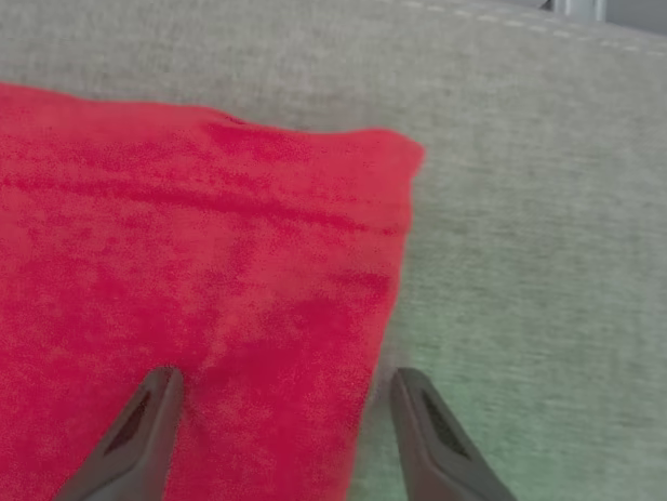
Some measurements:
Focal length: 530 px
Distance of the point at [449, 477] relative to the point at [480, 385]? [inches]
2.0

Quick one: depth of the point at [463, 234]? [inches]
5.3

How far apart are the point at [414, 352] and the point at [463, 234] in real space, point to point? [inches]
1.2

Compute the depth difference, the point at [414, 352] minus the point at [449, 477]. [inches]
1.9

